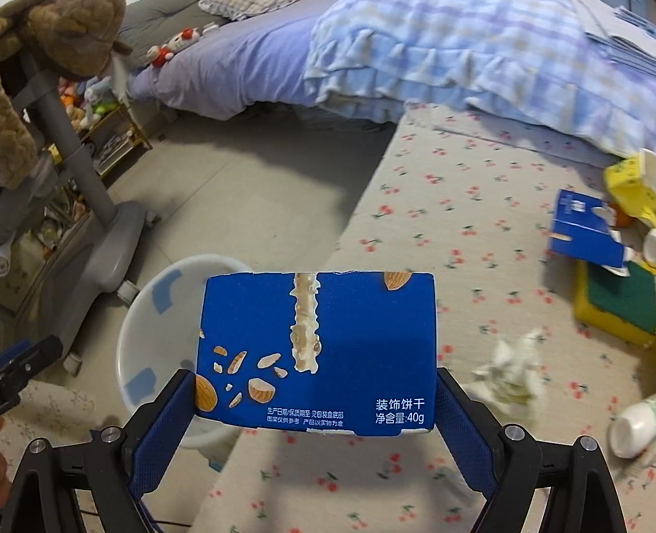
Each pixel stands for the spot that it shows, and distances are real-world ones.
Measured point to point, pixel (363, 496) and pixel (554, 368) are 15.5 centimetres apart.
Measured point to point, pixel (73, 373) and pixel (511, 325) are 105.0 centimetres apart.
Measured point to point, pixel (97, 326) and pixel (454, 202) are 96.6 centimetres apart.
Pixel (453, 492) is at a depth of 13.2 centimetres.
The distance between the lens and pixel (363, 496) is 14.3 centimetres.
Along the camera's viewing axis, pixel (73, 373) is 62.1 centimetres out.
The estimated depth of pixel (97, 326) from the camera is 70.2 centimetres.
